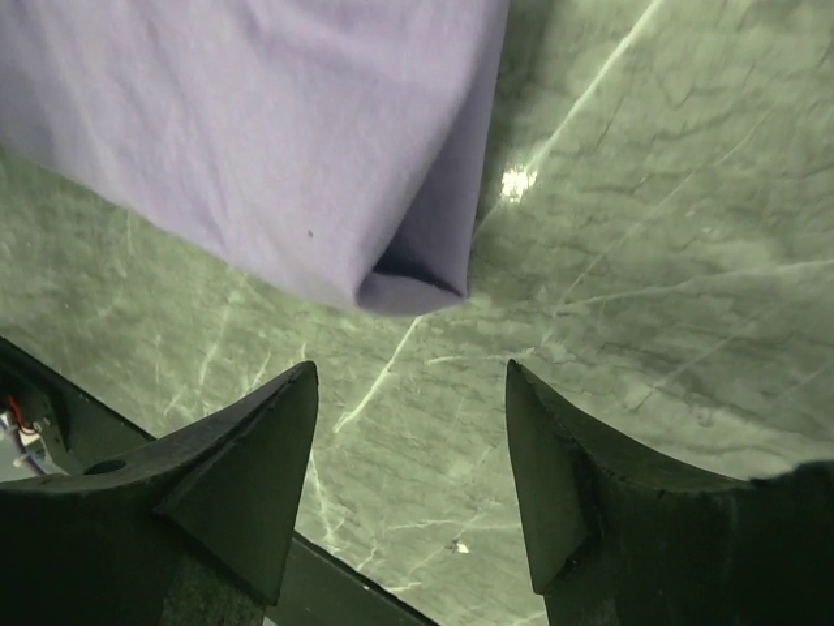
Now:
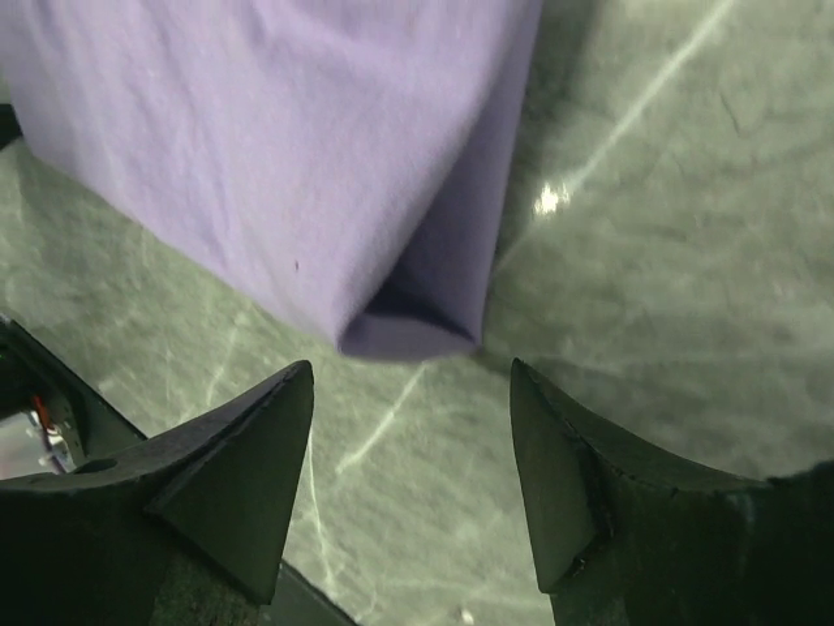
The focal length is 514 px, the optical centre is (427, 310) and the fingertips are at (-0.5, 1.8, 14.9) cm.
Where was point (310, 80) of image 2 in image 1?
[311, 70]
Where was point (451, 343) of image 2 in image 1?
[441, 299]
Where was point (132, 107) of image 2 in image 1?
[121, 99]
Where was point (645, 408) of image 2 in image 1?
[608, 339]
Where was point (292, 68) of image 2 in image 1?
[291, 60]
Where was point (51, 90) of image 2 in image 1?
[27, 85]
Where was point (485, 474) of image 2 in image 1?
[474, 414]
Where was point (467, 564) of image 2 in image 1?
[460, 498]
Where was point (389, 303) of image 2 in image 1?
[388, 265]
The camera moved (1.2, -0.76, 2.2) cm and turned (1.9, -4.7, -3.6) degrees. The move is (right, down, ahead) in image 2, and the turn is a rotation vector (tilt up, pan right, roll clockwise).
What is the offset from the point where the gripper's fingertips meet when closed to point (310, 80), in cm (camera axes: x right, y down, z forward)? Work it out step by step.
Same point in image 1: (311, 70)
Lens distortion: small
With the camera's turn undone = (311, 70) rotated by (-1.9, 4.7, 3.6) degrees = (370, 88)
Shift in x = 370 - 310 = 60 px
Pixels from centre = 370 - 427 = -57 px
Depth = (focal length * move right - pixels from centre * move ahead) / shift = (514 * 1.2 - (-57) * 2.2) / 60 = (616.8 - (-125.4)) / 60 = 742.2 / 60 = 12.4 cm
Right of the camera = (x - centre x) * depth / focal length = (310 - 427) * 12.4 / 514 = -2.8 cm
Down from the camera = (y - centre y) * depth / focal length = (80 - 310) * 12.4 / 514 = -5.5 cm
Offset = (right, down, depth) - fingertips = (-2.8, -5.5, 12.4) - (-0.5, 1.8, 14.9) = (-2.3, -7.3, -2.5) cm
Would the fingertips close on that exact spot? no
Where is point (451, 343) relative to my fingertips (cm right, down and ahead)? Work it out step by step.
Same point in image 1: (441, 299)
Lens distortion: small
With the camera's turn undone = (441, 299) rotated by (-1.9, 4.7, 3.6) degrees = (483, 318)
Shift in x = 483 - 451 = 32 px
Pixels from centre = 483 - 427 = 56 px
Depth = (focal length * move right - pixels from centre * move ahead) / shift = (514 * 1.2 - 56 * 2.2) / 32 = (616.8 - 123.2) / 32 = 493.6 / 32 = 15.4 cm
Right of the camera = (x - centre x) * depth / focal length = (451 - 427) * 15.4 / 514 = 0.7 cm
Down from the camera = (y - centre y) * depth / focal length = (343 - 310) * 15.4 / 514 = 1.0 cm
Offset = (right, down, depth) - fingertips = (0.7, 1.0, 15.4) - (-0.5, 1.8, 14.9) = (1.2, -0.8, 0.5) cm
Would the fingertips close on that exact spot? maybe
